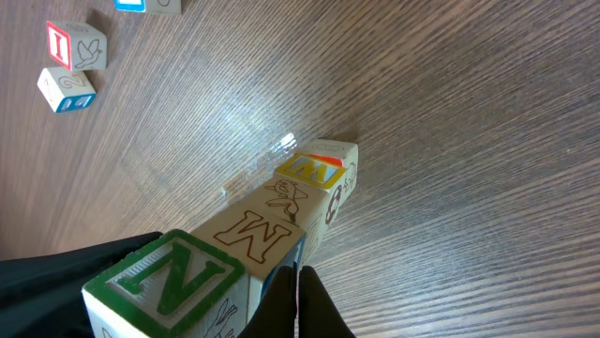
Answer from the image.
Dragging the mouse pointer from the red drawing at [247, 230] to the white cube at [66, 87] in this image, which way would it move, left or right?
left

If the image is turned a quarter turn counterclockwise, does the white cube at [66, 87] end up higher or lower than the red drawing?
lower

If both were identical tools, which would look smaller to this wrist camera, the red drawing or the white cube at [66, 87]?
the white cube

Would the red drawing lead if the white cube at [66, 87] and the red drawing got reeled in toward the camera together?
yes

